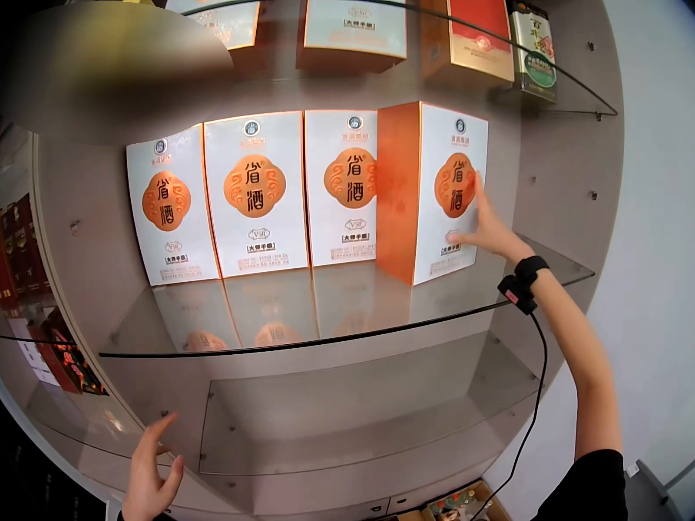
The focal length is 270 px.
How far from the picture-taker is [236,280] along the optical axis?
483mm

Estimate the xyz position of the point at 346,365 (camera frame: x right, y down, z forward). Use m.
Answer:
(-0.008, 0.322, 0.779)

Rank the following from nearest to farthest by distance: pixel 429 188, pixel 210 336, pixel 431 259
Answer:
pixel 429 188, pixel 431 259, pixel 210 336

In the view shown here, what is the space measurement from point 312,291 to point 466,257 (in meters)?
0.31

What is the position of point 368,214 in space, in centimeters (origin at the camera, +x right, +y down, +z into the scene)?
(3.8, -8.5, 48.7)

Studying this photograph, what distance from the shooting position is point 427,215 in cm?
38.5

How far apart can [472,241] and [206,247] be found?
1.517 feet

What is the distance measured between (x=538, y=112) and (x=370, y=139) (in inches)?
21.85

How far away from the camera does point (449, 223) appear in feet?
1.35

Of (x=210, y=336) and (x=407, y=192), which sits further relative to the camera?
(x=210, y=336)

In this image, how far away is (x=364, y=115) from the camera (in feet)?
1.39

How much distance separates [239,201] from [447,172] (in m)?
0.34

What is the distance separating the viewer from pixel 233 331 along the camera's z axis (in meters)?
0.53

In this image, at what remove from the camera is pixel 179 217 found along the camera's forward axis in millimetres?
412

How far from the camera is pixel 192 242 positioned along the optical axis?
1.425 ft

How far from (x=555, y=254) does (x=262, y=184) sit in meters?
0.71

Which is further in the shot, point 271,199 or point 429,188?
point 271,199

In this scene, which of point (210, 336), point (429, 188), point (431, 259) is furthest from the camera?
point (210, 336)

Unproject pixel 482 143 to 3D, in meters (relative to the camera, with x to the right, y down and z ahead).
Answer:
(0.232, -0.210, 0.395)

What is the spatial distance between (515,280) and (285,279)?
1.330 ft

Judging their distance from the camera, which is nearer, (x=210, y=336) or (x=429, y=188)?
(x=429, y=188)

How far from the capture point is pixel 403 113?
0.35m

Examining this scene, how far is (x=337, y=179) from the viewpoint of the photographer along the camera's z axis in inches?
17.78
